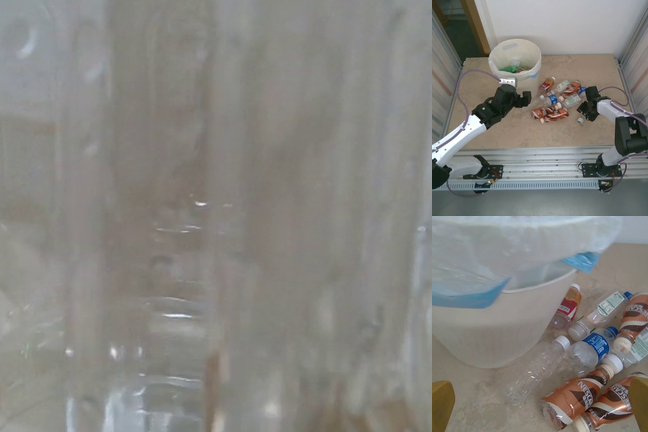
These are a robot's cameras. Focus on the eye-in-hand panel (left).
| camera depth of point [215, 156] | 9.9 centimetres. |
| point [361, 269] distance to camera | 10.4 centimetres. |
| distance from camera to point [377, 217] | 10.2 centimetres. |
| point [403, 71] depth value | 9.5 centimetres. |
| point [277, 28] depth | 9.4 centimetres. |
| depth to point [347, 104] | 9.7 centimetres. |
